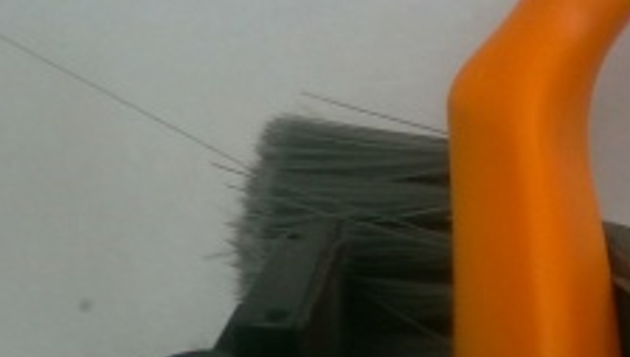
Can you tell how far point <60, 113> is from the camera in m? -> 0.181m
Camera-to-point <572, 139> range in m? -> 0.092m
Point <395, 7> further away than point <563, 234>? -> yes
